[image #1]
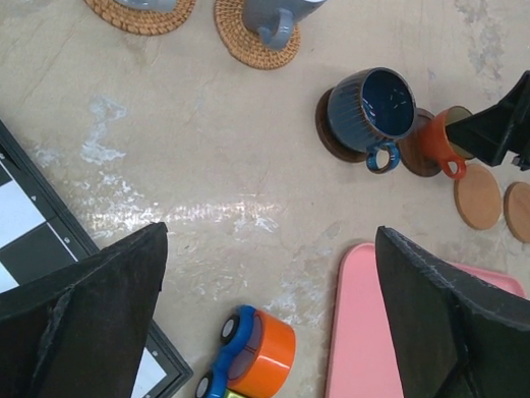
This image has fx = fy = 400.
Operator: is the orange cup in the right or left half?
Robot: right
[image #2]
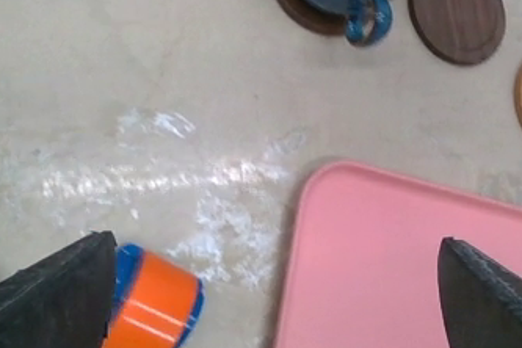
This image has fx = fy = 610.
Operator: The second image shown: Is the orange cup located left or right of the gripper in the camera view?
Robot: left
